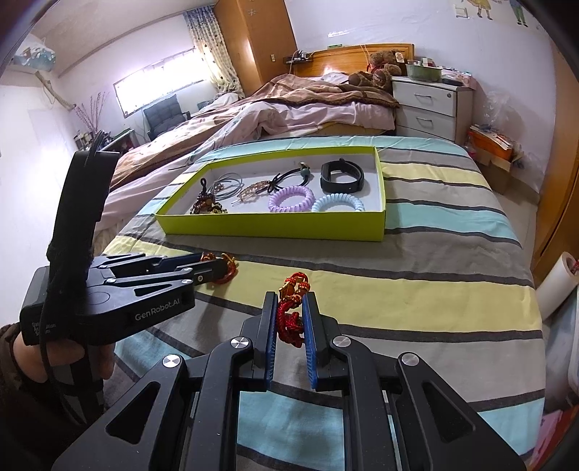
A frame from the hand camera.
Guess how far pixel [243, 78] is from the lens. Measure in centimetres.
215 cm
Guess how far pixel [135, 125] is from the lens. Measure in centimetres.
198 cm
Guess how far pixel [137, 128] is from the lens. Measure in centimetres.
201 cm
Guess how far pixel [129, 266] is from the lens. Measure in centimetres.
16 cm
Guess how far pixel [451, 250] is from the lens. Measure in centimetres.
16 cm
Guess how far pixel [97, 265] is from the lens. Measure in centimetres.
13 cm
